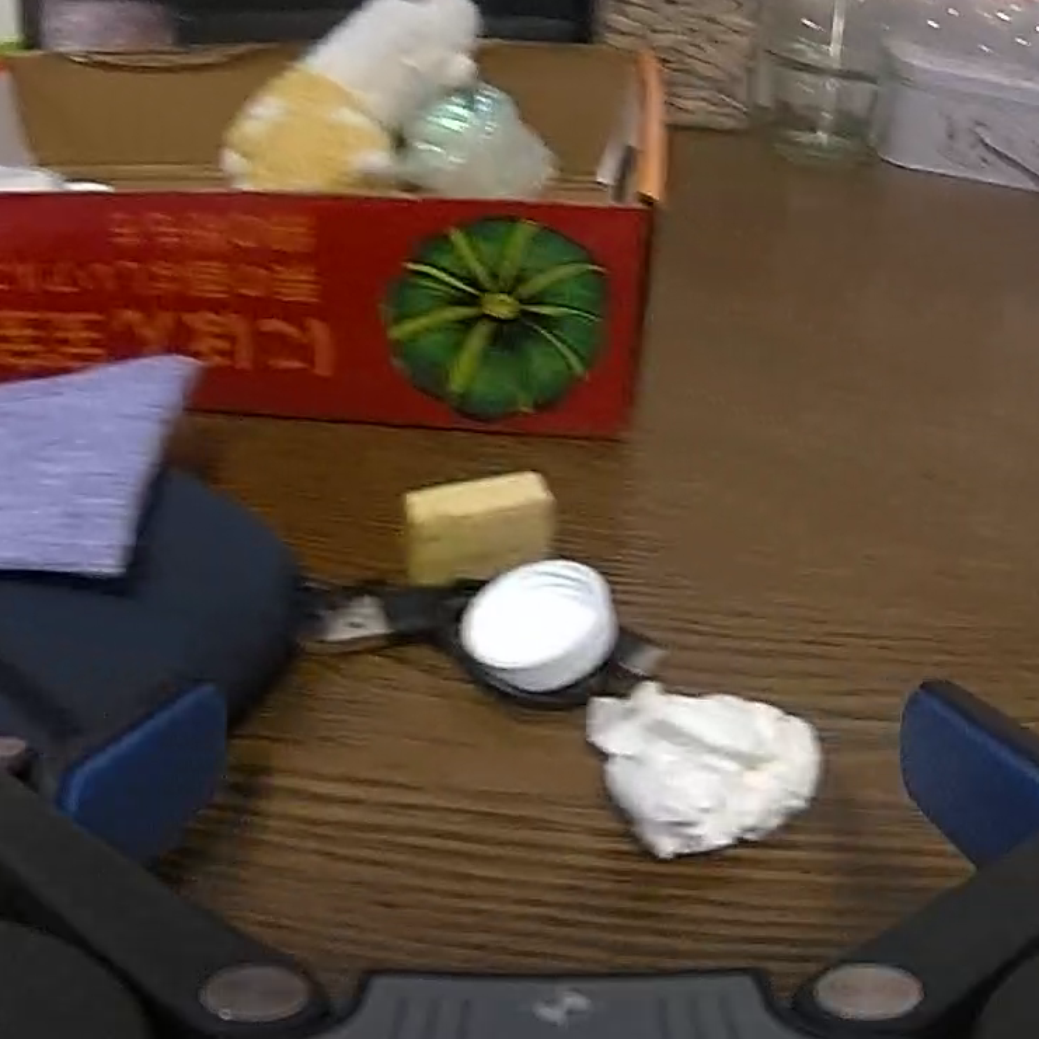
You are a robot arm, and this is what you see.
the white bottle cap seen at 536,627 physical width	3.1 centimeters
